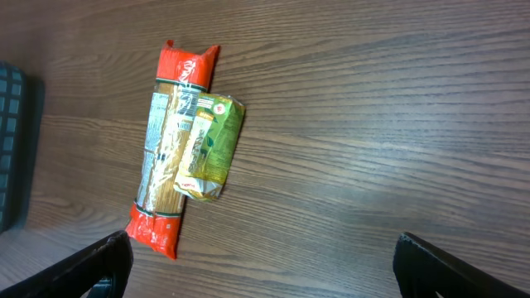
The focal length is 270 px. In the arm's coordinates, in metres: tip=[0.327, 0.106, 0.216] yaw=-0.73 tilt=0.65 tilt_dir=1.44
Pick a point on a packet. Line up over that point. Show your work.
Packet: at (210, 145)
Spot straight below the gripper: (342, 197)
Offset right in the picture ≈ -0.154 m
Offset up in the picture ≈ 0.061 m
Picture right, in the arm's axes = (cos(yaw), sin(yaw)) = (cos(-0.73), sin(-0.73)) = (0.745, -0.667)
Picture up, in the arm's axes = (-sin(yaw), cos(yaw)) = (0.667, 0.745)
Move = offset right * picture right + offset up * picture up = -0.154 * (0.745, -0.667) + 0.061 * (0.667, 0.745) = (-0.074, 0.148) m
Goal = tip + move = (0.327, 0.106) + (-0.074, 0.148) = (0.253, 0.254) m
Length of the move = sqrt((-0.074)^2 + 0.148^2) = 0.165 m
Lined up to begin with (within 0.02 m)? 0.165 >= 0.02, so no
